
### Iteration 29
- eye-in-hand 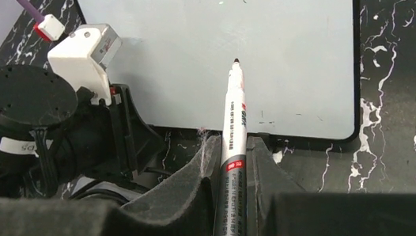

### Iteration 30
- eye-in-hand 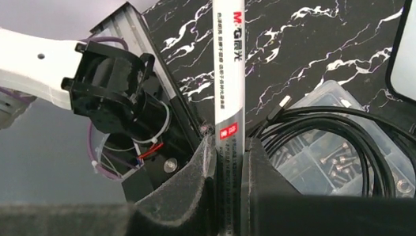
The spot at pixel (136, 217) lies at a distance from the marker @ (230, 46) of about 7.6 cm.
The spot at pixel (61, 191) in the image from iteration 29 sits 43.7 cm from the camera.
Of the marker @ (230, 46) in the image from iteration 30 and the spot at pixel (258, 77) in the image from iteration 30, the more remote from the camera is the spot at pixel (258, 77) in the image from iteration 30.
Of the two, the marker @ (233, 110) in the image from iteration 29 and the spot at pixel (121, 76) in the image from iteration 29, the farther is the spot at pixel (121, 76) in the image from iteration 29.
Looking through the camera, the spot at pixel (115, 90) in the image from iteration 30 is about 38.4 cm away.
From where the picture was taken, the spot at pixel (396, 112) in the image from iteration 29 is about 34.6 cm away.
